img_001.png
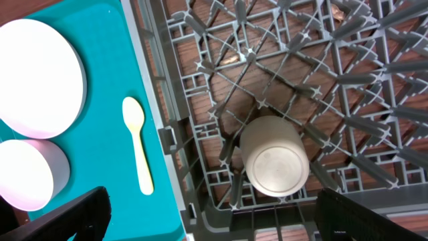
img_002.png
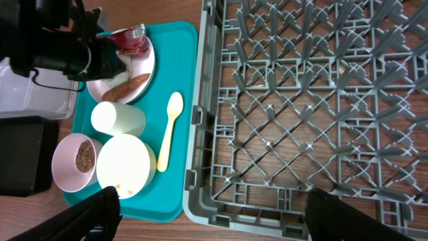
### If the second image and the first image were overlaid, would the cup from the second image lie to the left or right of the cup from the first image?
left

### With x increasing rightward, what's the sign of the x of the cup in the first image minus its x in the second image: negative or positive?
positive

